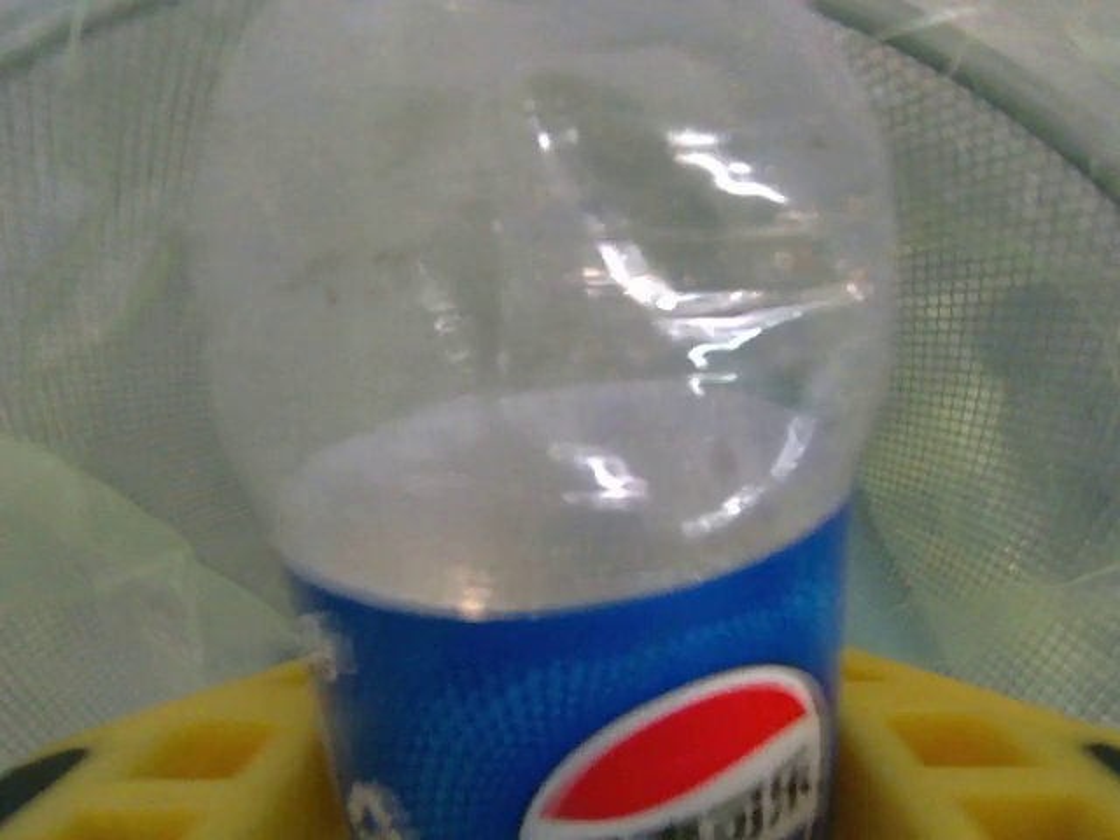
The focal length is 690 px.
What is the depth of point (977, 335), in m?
0.161
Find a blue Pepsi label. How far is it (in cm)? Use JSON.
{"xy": [662, 716], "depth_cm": 4.9}
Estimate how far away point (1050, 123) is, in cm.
12.0
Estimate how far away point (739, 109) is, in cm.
14.7
